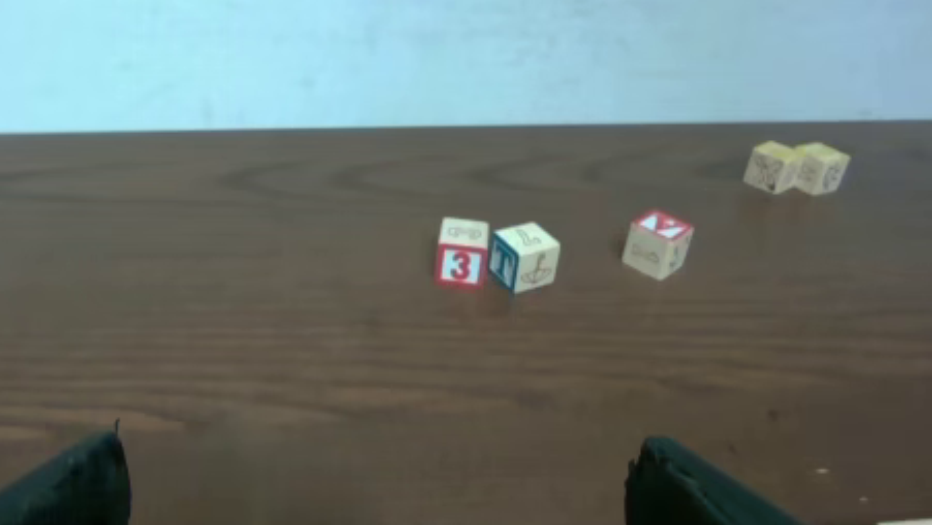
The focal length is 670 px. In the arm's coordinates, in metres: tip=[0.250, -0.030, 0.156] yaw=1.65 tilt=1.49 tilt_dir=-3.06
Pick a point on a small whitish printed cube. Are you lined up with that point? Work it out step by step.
Small whitish printed cube: at (461, 249)
Going straight down, the gripper lands: below the picture
Error right in the picture: about 0.054 m
Error up in the picture: about 0.275 m
Picture right, in the arm's axes = (cos(yaw), sin(yaw)) = (cos(1.65), sin(1.65)) = (-0.079, 0.997)
Picture up, in the arm's axes = (-sin(yaw), cos(yaw)) = (-0.997, -0.079)
Move = error right * picture right + error up * picture up = 0.054 * (-0.079, 0.997) + 0.275 * (-0.997, -0.079) = (-0.278, 0.032) m
New position = tip + move = (0.250, -0.030) + (-0.278, 0.032) = (-0.028, 0.002) m
Length of the move = sqrt((-0.278)^2 + 0.032^2) = 0.280 m
Lined up (within 0.02 m)? 0.280 >= 0.02, so no
